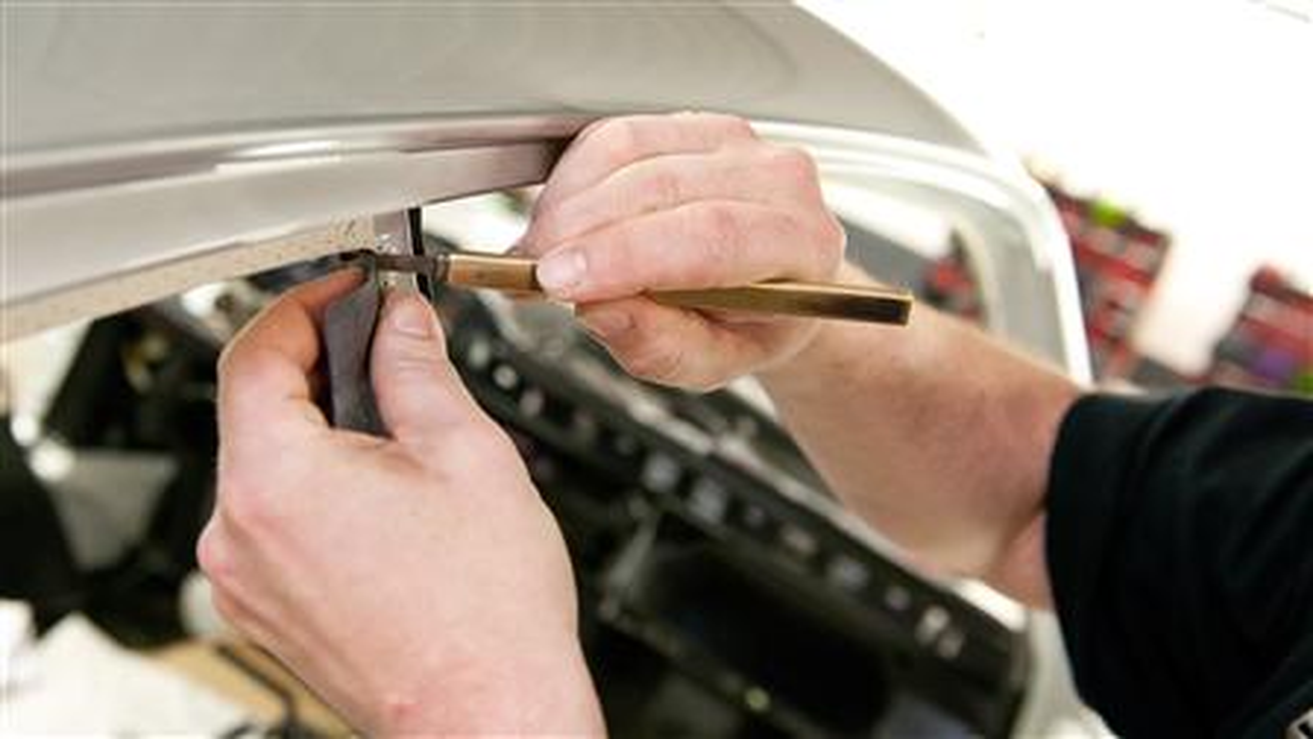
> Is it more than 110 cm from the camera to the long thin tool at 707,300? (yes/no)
No.
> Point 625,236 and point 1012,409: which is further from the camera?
Point 1012,409.
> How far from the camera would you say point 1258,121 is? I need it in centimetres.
Approx. 66.2 cm.
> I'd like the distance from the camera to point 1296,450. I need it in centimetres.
Approx. 72.5 cm.
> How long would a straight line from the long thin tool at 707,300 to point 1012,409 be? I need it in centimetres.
Approx. 27.7 cm.
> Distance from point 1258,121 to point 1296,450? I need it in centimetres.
Approx. 13.8 cm.
